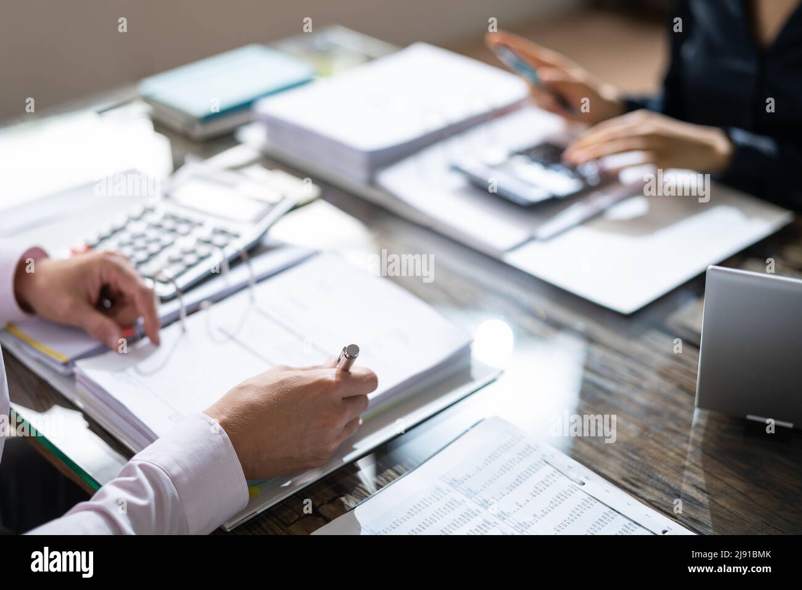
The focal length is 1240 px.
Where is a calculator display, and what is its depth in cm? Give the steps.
Pixel: (219, 202)
Edge pixels: (173, 190), (265, 213)
Size in pixels = √((265 - 173)² + (213 - 190)²) = 95 px
Actual size ≈ 9.3 cm
Depth = focal length × actual size / size in pixels = 1240 × 9.3 / 95 = 121.4 cm
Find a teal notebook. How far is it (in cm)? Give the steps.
Pixel: (224, 83)
Edge pixels: (147, 100), (310, 65)
Size in pixels = √((310 - 147)² + (100 - 65)²) = 167 px
Actual size ≈ 19.7 cm
Depth = focal length × actual size / size in pixels = 1240 × 19.7 / 167 = 146.3 cm
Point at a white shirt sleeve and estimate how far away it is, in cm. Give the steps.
Pixel: (166, 488)
Edge pixels: (29, 533), (238, 459)
Size in pixels = √((238 - 29)² + (533 - 459)²) = 222 px
Actual size ≈ 16.1 cm
Depth = focal length × actual size / size in pixels = 1240 × 16.1 / 222 = 89.9 cm
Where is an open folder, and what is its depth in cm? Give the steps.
Pixel: (271, 340)
Edge pixels: (79, 389), (444, 318)
Size in pixels = √((444 - 79)² + (389 - 318)²) = 372 px
Actual size ≈ 31.1 cm
Depth = focal length × actual size / size in pixels = 1240 × 31.1 / 372 = 103.7 cm
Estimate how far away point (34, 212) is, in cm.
123.3
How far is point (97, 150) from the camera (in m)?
1.36
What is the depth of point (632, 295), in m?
1.12
